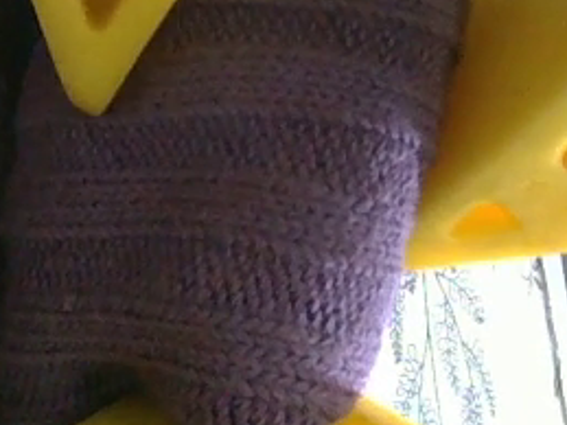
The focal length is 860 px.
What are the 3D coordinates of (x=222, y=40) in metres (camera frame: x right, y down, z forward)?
(-0.006, -0.015, 0.074)

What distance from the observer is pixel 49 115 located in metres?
0.083

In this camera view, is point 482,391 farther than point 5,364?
Yes

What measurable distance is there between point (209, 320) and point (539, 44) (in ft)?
0.127

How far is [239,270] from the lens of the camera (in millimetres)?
73

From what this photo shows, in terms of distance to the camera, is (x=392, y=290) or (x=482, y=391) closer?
(x=392, y=290)

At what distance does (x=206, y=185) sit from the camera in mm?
75

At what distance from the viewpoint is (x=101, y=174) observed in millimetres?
79

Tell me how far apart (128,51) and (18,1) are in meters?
0.031

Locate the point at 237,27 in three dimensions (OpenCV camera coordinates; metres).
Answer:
(-0.004, -0.016, 0.074)

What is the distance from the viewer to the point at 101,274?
0.258 feet

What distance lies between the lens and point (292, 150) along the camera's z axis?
7.4cm

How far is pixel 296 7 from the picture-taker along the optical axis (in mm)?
74

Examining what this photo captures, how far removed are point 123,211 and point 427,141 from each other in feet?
0.094

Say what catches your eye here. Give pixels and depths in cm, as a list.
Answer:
- purple sock (213, 200): 7.4 cm

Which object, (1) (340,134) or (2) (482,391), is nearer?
(1) (340,134)

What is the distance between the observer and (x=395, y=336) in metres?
0.159
